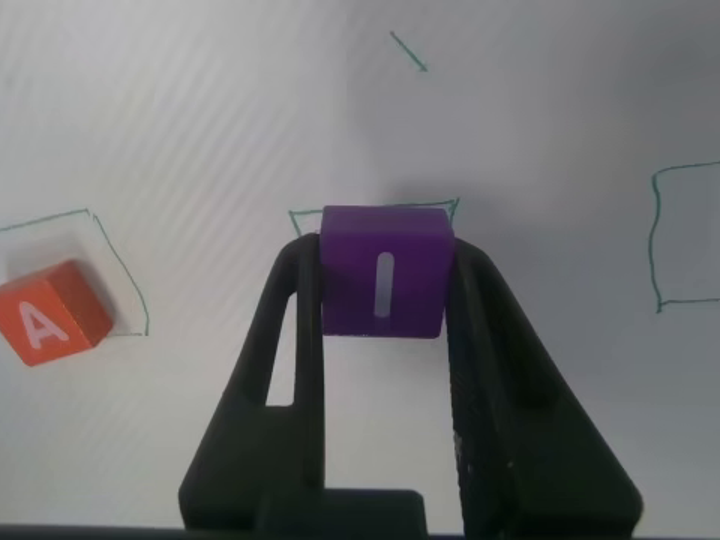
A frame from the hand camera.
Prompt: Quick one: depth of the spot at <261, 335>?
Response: About 0.094 m.

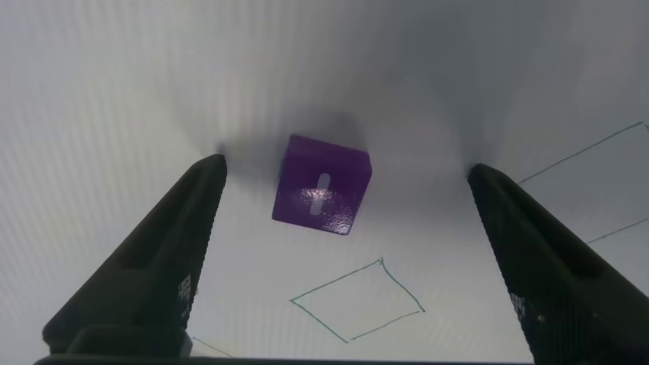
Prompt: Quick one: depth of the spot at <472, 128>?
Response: About 0.117 m.

